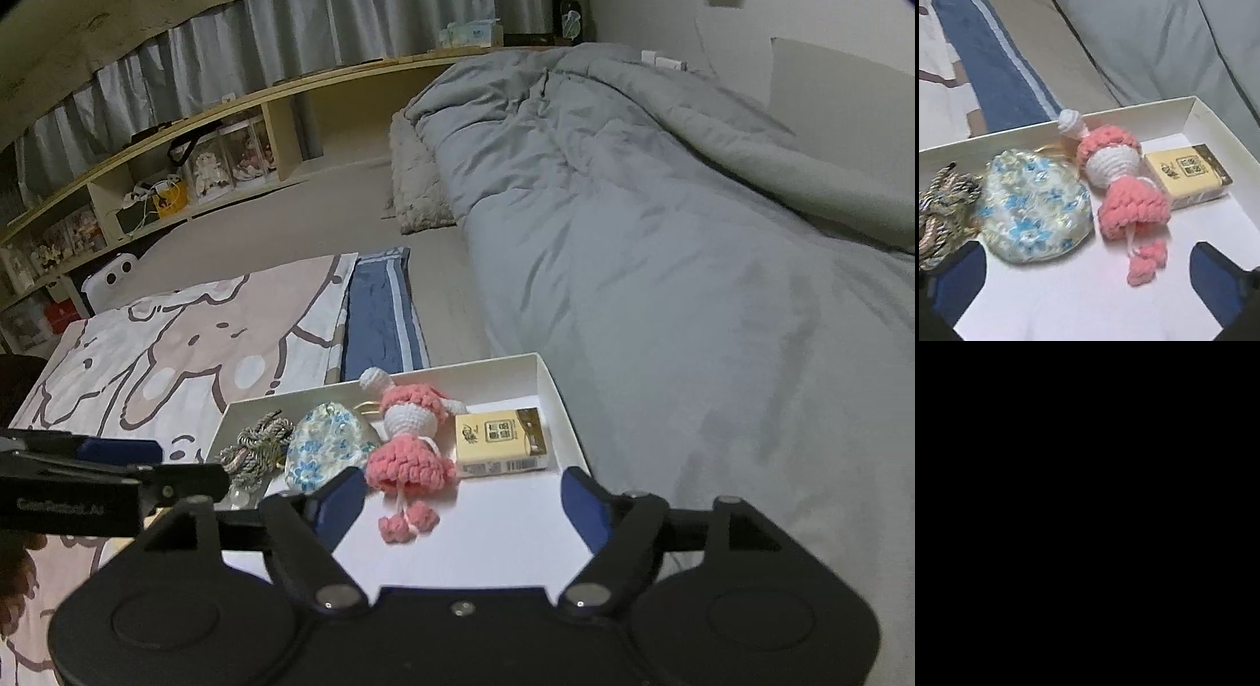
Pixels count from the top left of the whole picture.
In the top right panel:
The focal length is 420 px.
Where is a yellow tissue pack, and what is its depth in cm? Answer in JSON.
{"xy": [1188, 177], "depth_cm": 37.4}
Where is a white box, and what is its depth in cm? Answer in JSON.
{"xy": [1247, 162], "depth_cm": 38.1}
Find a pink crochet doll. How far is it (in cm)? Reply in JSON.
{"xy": [1123, 191], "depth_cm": 32.5}
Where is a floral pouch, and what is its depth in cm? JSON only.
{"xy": [1036, 214], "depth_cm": 31.6}
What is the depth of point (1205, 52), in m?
0.44
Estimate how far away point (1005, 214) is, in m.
0.31
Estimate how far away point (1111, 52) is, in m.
0.51
